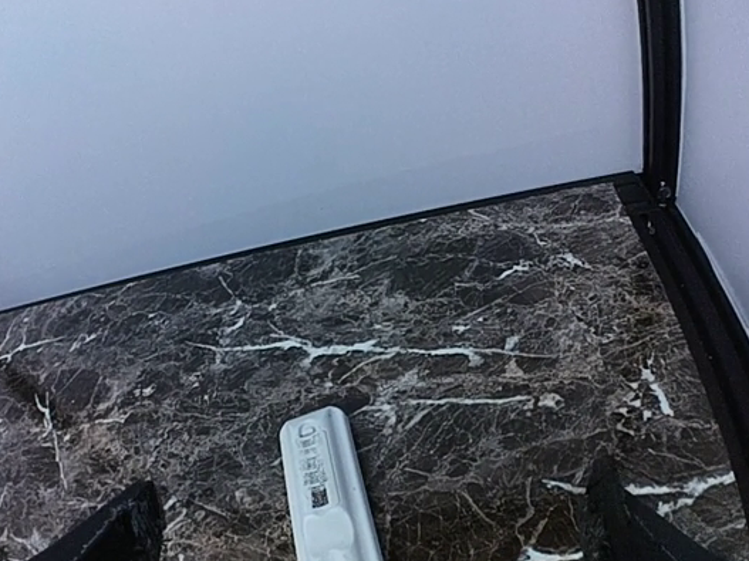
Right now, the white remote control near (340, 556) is 0.18 m from the gripper tips.
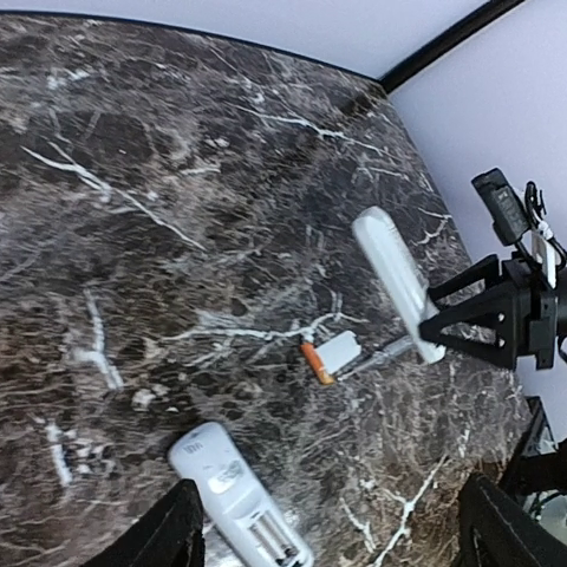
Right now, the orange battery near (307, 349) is 0.26 m from the gripper tips.
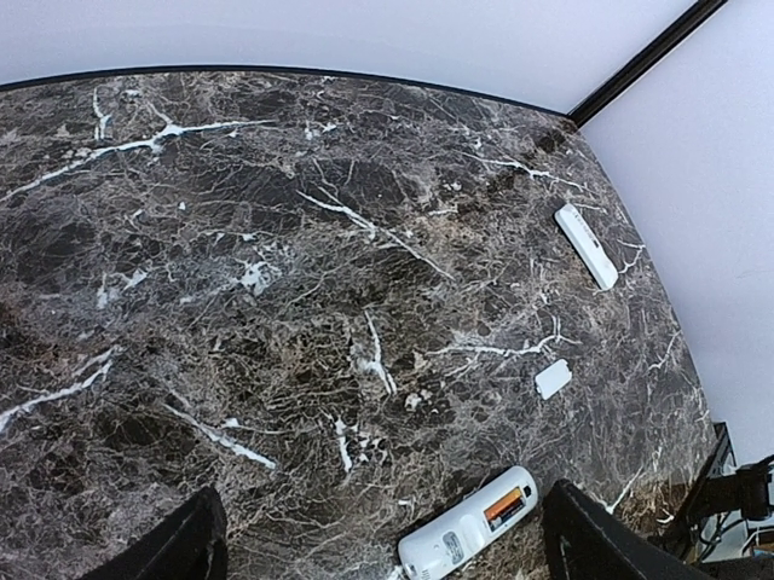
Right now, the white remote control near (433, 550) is 0.22 m from the gripper tips.
